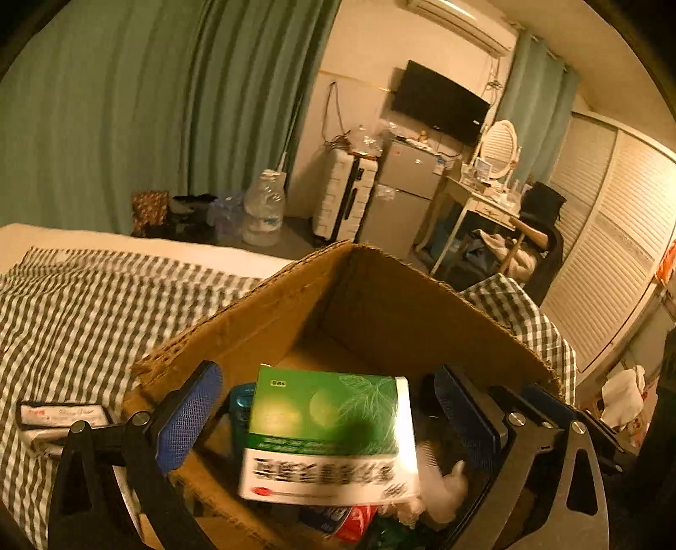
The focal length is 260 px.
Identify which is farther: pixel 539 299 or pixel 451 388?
pixel 539 299

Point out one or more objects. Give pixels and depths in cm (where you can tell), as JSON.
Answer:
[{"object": "bedspread", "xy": [85, 305]}, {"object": "flat pack", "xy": [64, 417]}, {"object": "brown cardboard box", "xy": [296, 313], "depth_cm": 24.1}]

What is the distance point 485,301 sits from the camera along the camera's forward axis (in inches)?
13.11

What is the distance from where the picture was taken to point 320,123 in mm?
1556

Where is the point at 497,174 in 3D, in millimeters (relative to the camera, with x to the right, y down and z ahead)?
(1389, -940, 1643)

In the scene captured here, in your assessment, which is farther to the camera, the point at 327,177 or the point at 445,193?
the point at 445,193

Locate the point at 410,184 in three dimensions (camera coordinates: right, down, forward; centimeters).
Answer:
(51.4, -66.0, 148.4)

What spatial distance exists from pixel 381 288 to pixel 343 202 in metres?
1.387

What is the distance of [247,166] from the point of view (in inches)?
69.23

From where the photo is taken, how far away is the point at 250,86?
136.3 centimetres

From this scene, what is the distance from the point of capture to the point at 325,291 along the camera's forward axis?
0.268 metres

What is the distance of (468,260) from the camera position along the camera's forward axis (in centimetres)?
143.3

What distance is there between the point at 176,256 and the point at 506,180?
2.340 metres

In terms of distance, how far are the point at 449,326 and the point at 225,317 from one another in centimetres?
19.7

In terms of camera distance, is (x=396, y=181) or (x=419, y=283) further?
(x=396, y=181)

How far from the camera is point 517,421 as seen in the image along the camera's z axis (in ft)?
0.200

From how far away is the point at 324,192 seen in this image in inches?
59.79

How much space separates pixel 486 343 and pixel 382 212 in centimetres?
148.4
